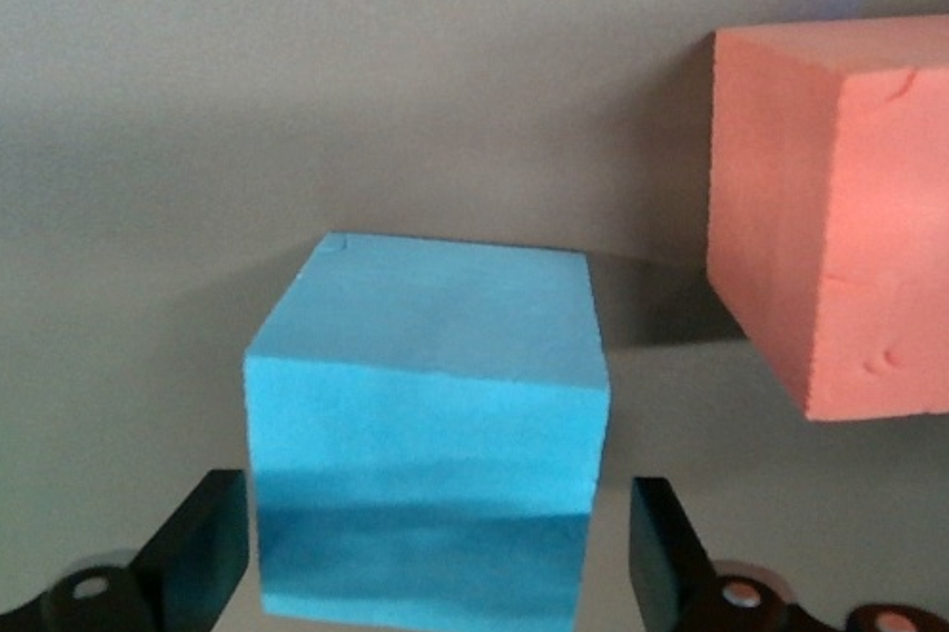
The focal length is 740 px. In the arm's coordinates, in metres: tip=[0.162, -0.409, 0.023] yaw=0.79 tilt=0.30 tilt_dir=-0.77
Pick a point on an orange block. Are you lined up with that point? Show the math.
Orange block: at (902, 214)
Going straight down, the gripper lands at: (438, 521)
Error right in the image ≈ 0.073 m
Error up in the image ≈ 0.081 m
Image right, in the arm's axes = (cos(yaw), sin(yaw)) = (cos(0.79), sin(0.79)) = (0.704, 0.710)
Image up, in the arm's axes = (-sin(yaw), cos(yaw)) = (-0.710, 0.704)
Move = error right · image right + error up · image up = 0.073 · (0.704, 0.710) + 0.081 · (-0.710, 0.704) = (-0.006, 0.109) m
Target = tip + move = (0.162, -0.409) + (-0.006, 0.109) = (0.156, -0.300) m
Length of the move = √((-0.006)² + 0.109²) = 0.109 m
Lined up (within 0.02 m)? 0.109 ≥ 0.02, so no
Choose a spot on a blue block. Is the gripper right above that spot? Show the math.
Blue block: at (430, 390)
Going straight down, the gripper lands at: (438, 521)
Error right in the image ≈ 0.002 m
Error up in the image ≈ 0.052 m
Image right, in the arm's axes = (cos(yaw), sin(yaw)) = (cos(0.79), sin(0.79)) = (0.704, 0.710)
Image up, in the arm's axes = (-sin(yaw), cos(yaw)) = (-0.710, 0.704)
Move = error right · image right + error up · image up = 0.002 · (0.704, 0.710) + 0.052 · (-0.710, 0.704) = (-0.036, 0.038) m
Target = tip + move = (0.162, -0.409) + (-0.036, 0.038) = (0.126, -0.371) m
Length of the move = √((-0.036)² + 0.038²) = 0.052 m
Lined up (within 0.02 m)? 0.052 ≥ 0.02, so no
